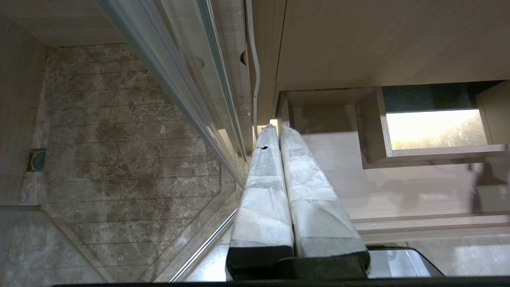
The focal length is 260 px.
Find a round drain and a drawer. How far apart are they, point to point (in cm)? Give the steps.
Round drain: pixel (38, 160), depth ~ 98.4 cm
Drawer: pixel (338, 175), depth ~ 76.2 cm
Gap across the image ~ 106.7 cm
Depth gap = 98.4 - 76.2 = 22.2 cm
Total distance = sqrt(gap across the image**2 + depth gap**2) = sqrt(106.7**2 + 22.2**2) = 109.0 cm
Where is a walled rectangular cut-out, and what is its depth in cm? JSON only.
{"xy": [434, 131], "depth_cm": 81.1}
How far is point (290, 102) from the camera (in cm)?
75.1
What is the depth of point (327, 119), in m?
0.793
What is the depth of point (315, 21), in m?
0.375
